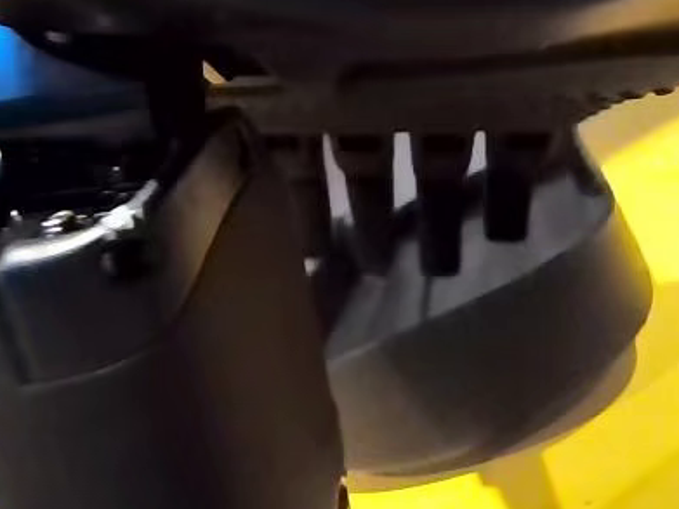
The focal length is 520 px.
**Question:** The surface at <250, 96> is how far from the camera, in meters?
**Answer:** 0.076

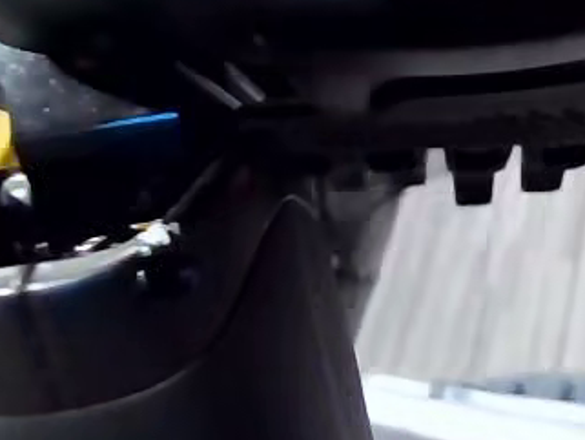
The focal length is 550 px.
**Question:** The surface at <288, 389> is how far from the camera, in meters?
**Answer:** 0.066

